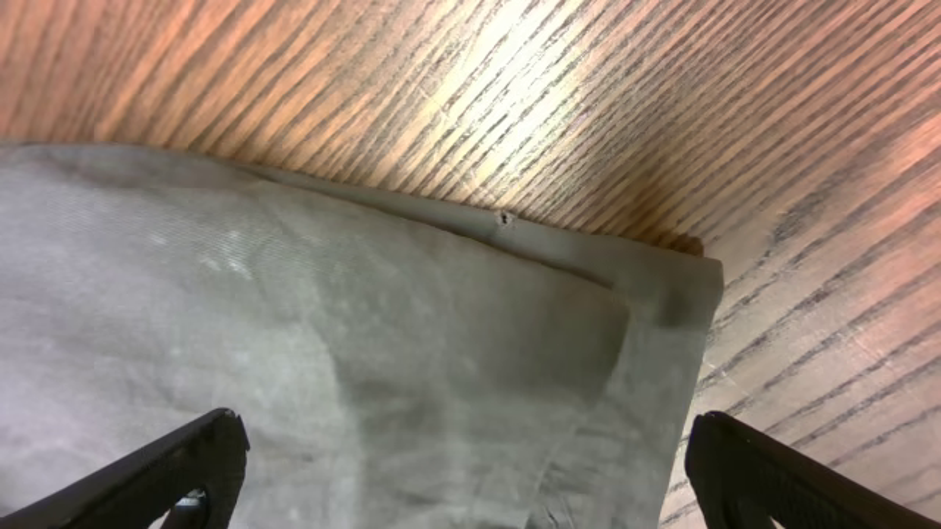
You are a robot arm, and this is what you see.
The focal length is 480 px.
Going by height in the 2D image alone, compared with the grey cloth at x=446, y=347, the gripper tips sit lower.
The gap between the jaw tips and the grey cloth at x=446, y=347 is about 2.1 inches.
